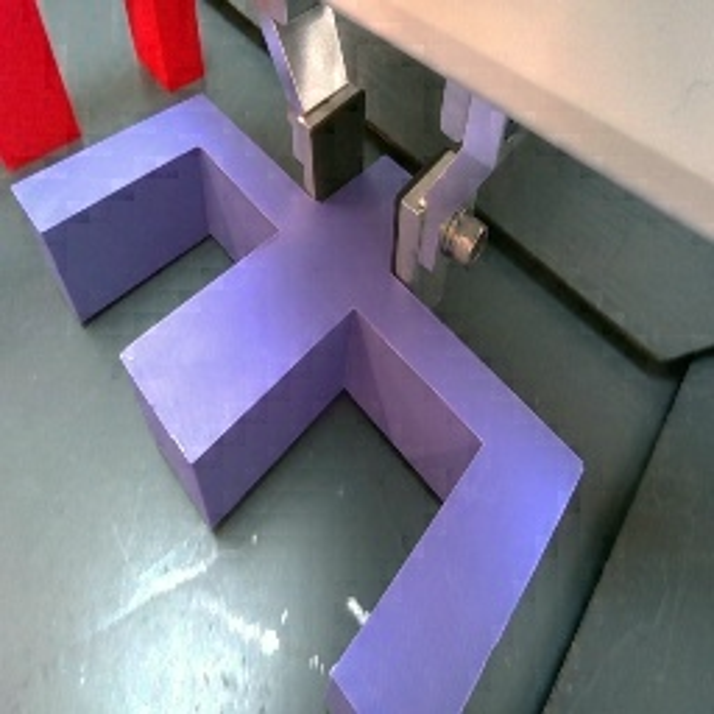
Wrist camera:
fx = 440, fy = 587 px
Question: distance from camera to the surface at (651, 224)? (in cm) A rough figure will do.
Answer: 15 centimetres

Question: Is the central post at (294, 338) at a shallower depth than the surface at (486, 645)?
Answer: no

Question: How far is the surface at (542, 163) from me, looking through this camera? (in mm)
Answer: 166 millimetres

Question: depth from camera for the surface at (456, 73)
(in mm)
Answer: 75 millimetres

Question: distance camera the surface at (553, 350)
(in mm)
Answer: 161 millimetres

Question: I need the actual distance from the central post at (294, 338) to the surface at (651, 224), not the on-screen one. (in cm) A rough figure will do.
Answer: 13 centimetres

